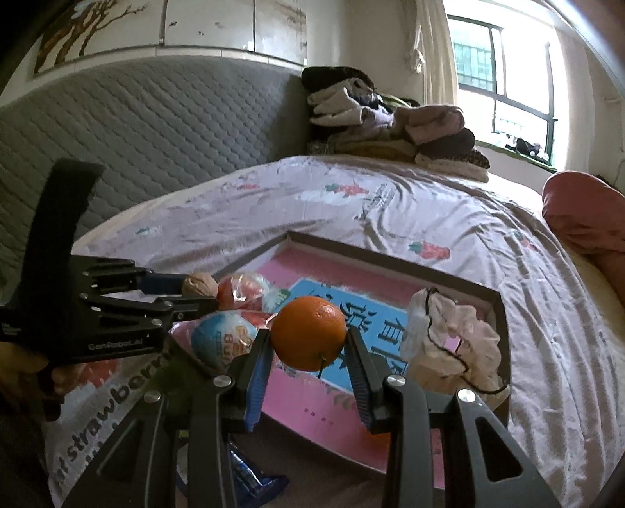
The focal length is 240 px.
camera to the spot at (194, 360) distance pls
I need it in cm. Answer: 15.8
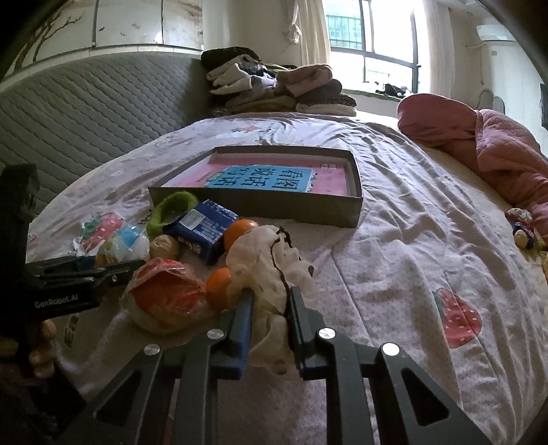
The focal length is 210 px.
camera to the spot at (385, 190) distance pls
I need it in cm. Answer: 29.6
